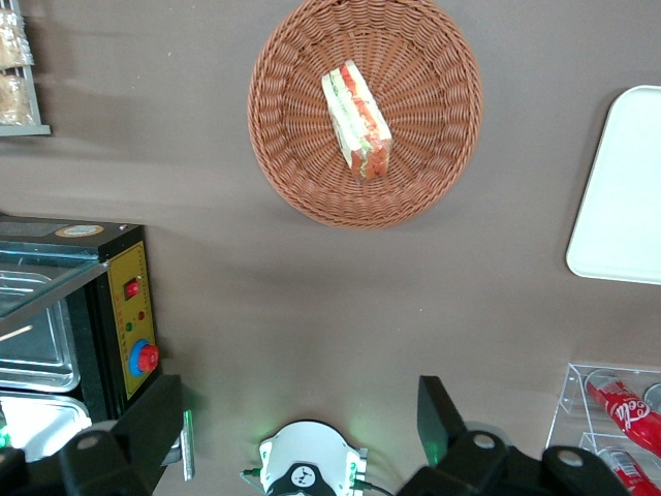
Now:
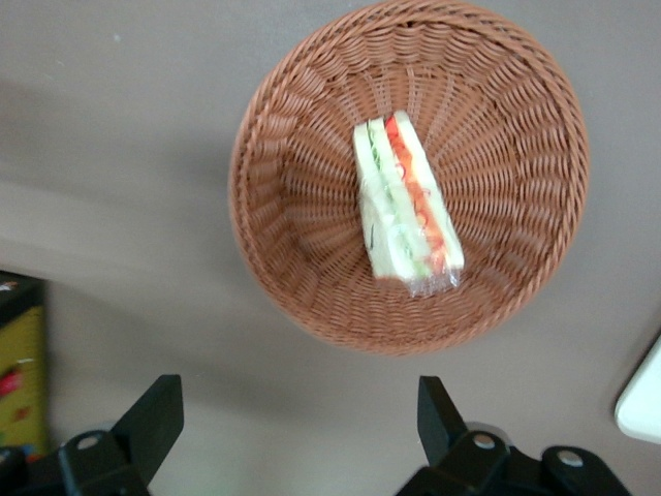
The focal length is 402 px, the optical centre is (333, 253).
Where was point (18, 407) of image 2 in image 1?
[140, 310]
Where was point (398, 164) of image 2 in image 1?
[348, 90]
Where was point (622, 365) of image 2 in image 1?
[561, 221]
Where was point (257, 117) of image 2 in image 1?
[258, 80]
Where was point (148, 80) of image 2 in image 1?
[190, 76]
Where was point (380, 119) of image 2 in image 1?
[337, 68]
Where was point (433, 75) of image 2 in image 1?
[366, 33]
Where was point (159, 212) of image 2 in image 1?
[209, 162]
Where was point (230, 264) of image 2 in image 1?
[260, 190]
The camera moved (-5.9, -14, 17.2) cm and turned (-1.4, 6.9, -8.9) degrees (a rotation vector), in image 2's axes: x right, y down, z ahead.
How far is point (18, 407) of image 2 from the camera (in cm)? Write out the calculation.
Match in image 1: (140, 310)
Lens distortion: small
Without the rotation = (140, 310) rotated by (1.4, -6.9, 8.9) degrees = (71, 267)
Shift in y = 267 - 407 = -140 px
Pixels from centre = 267 - 253 = 14 px
Depth = (focal length * move down - pixels from centre * move ahead) / shift = (402 * (-14) - 14 * 17.2) / (-140) = (-5628 - 240.8) / (-140) = -5868.8 / (-140) = 41.9 cm
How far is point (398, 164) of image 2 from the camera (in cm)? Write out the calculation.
Match in image 1: (348, 90)
Lens distortion: small
Without the rotation = (348, 90) rotated by (1.4, -6.9, 8.9) degrees = (326, 79)
Shift in y = 79 - 164 = -85 px
Pixels from centre = 79 - 253 = -174 px
Depth = (focal length * move down - pixels from centre * move ahead) / shift = (402 * (-14) - (-174) * 17.2) / (-85) = (-5628 - (-2992.8)) / (-85) = -2635.2 / (-85) = 31.0 cm
